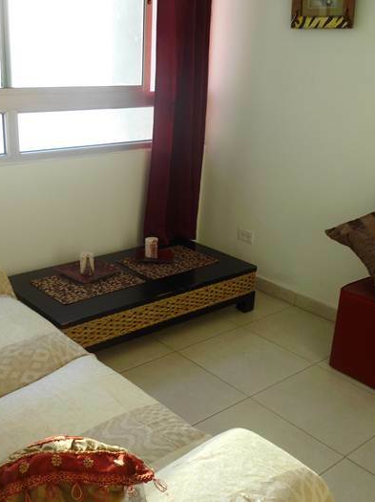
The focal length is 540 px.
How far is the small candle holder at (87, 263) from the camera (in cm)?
273.5
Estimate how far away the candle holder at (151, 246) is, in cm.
299.6
